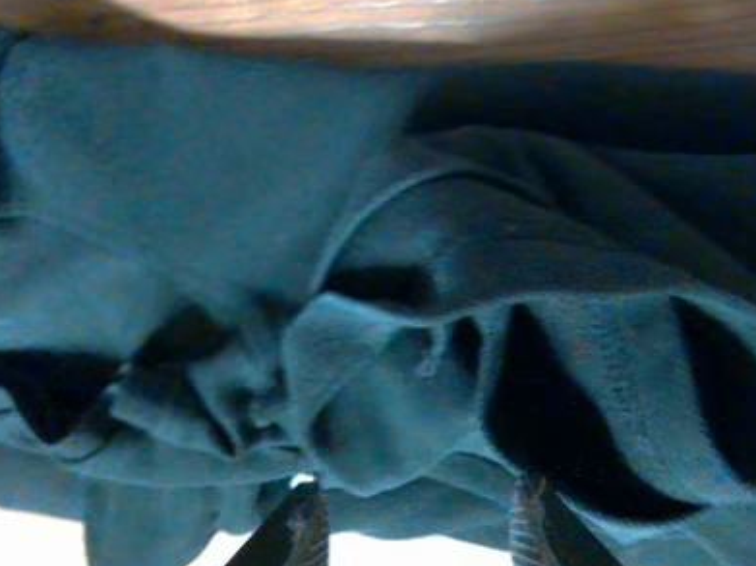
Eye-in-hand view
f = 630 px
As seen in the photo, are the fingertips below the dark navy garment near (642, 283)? Yes.
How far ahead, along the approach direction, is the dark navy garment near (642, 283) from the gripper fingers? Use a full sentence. The gripper's remaining advance to be level with the dark navy garment is 3.2 cm.
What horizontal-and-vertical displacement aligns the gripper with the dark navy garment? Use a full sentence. The lateral and vertical move bringing the gripper in line with the dark navy garment is 4.1 cm to the right and 2.7 cm up.
